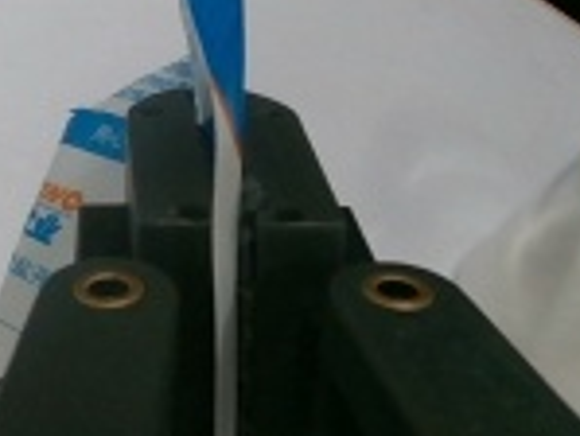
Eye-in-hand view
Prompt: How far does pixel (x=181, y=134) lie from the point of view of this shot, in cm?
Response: 11 centimeters

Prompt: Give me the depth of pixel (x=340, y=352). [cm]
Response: 8 centimeters

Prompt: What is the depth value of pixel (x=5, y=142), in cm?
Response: 29 centimeters

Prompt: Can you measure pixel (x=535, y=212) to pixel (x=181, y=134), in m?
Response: 0.22 meters

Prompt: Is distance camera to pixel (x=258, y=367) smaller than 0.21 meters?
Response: yes

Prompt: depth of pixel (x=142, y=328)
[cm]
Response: 7 centimeters

